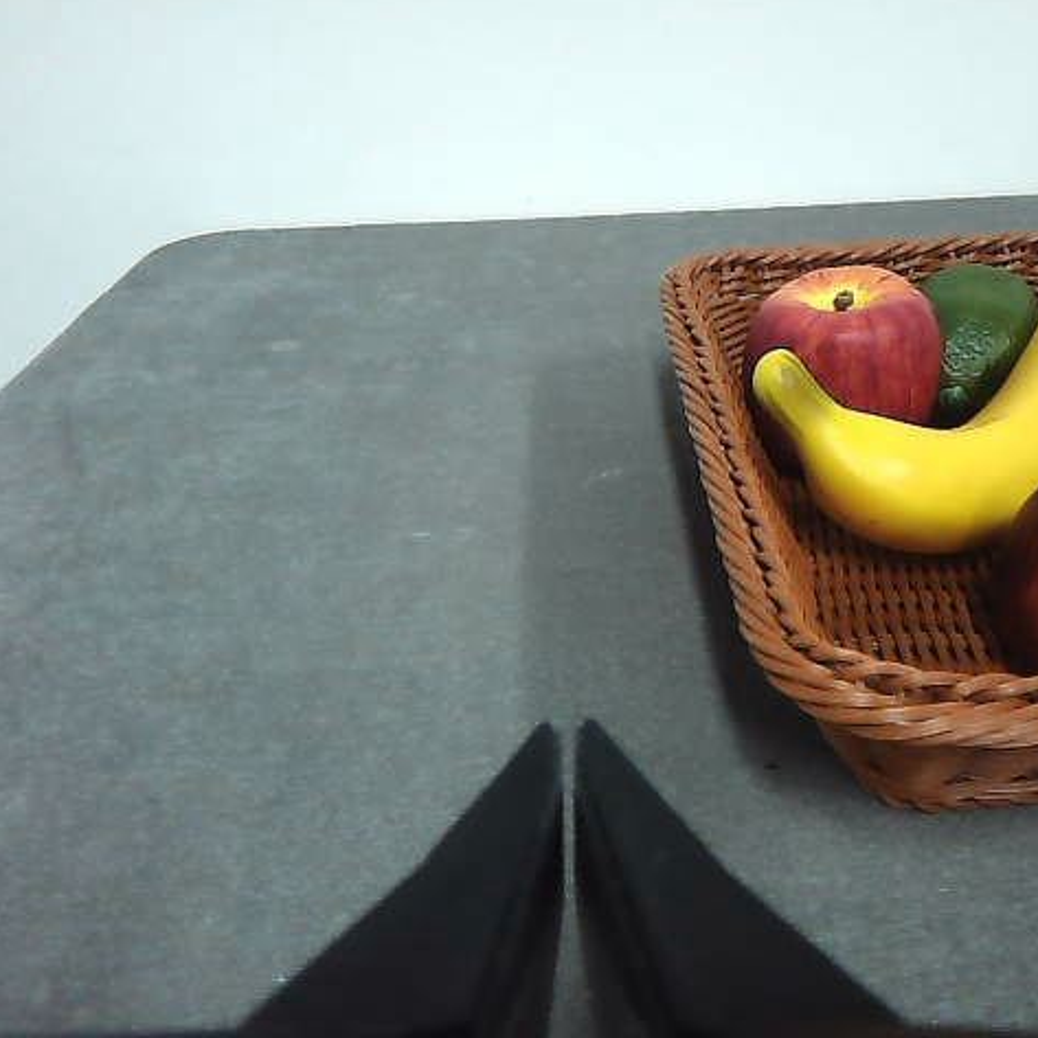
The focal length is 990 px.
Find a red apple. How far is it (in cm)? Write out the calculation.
Position in the image: (856, 323)
Opposite edges: (753, 316), (940, 353)
Apparent size = √((940 − 753)² + (353 − 316)²) = 191 px
Physical size ≈ 6.5 cm
Depth = focal length × physical size ÷ apparent size = 990 × 6.5 ÷ 191 = 33.7 cm
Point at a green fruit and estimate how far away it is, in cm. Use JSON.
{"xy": [984, 303], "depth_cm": 38.0}
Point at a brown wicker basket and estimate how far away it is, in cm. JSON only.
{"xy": [867, 633], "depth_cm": 30.0}
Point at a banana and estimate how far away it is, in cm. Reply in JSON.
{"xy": [911, 488], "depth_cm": 29.5}
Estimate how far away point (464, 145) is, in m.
0.664
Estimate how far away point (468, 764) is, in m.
0.273
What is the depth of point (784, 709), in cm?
28.5
